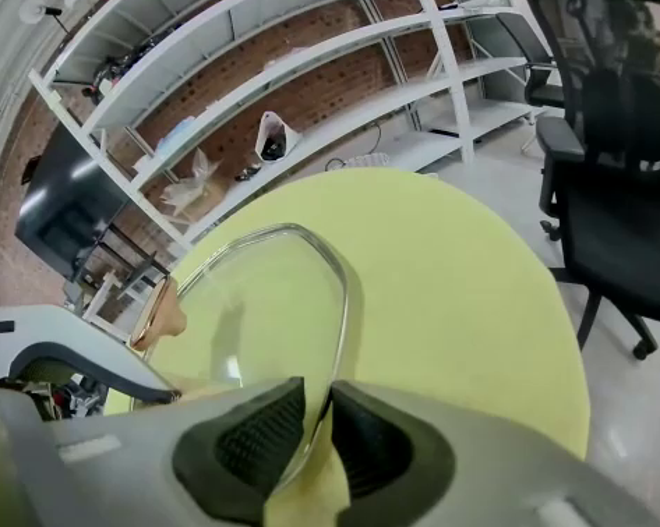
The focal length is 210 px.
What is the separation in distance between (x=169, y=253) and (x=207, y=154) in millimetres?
1028

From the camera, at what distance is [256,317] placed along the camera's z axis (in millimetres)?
173

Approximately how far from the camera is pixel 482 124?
1360 mm

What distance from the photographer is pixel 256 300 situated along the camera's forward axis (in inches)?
7.35

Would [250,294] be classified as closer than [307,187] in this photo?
Yes

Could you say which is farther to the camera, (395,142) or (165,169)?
(395,142)

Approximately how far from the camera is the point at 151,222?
1522 mm

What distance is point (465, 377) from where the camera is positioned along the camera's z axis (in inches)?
3.54

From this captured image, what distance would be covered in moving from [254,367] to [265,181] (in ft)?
3.812

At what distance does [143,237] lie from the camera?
61.11 inches

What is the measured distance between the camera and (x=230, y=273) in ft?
0.832

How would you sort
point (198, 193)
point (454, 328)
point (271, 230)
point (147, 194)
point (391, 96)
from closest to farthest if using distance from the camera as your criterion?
point (454, 328) < point (271, 230) < point (198, 193) < point (391, 96) < point (147, 194)

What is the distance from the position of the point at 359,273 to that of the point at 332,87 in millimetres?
1914

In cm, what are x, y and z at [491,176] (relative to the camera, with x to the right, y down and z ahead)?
(112.8, -61.5, 122.8)

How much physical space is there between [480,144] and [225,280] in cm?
216.0

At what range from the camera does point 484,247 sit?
130 millimetres

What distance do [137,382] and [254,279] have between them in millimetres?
144

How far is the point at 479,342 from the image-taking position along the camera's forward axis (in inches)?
3.83

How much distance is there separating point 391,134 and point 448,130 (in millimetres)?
503

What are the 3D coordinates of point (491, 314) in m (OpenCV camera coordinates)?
(0.093, 0.028, 0.103)

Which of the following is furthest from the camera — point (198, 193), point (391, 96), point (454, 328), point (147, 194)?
point (147, 194)

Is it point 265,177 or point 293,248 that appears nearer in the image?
point 293,248

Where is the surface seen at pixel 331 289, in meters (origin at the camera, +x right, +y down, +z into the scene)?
(0.001, 0.019, 0.154)
